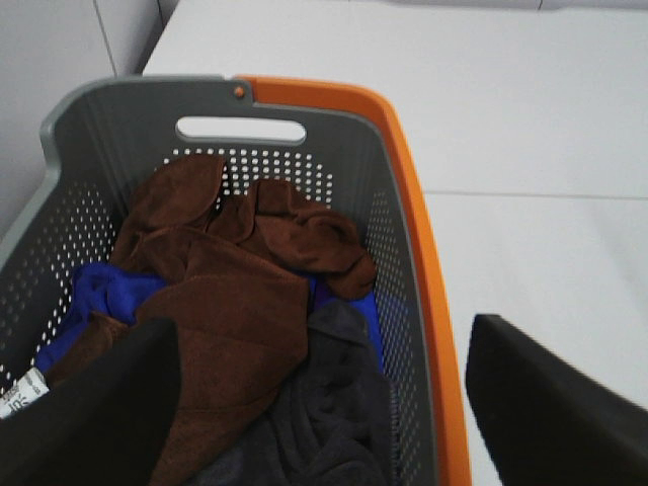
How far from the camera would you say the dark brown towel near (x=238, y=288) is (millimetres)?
366 mm
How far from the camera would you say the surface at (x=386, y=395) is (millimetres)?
336 mm
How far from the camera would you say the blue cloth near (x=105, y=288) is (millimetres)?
377 mm
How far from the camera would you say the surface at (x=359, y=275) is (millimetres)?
431 mm
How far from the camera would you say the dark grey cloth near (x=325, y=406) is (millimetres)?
328 mm
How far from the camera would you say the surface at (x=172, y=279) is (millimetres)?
401 mm
